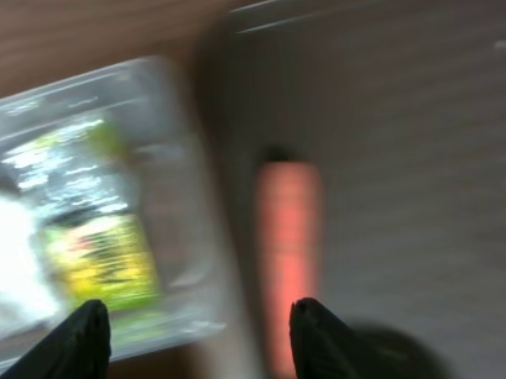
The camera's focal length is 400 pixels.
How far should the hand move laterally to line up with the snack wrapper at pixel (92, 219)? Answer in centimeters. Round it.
Left 6 centimeters
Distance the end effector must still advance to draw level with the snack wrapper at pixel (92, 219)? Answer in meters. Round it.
0.13 meters
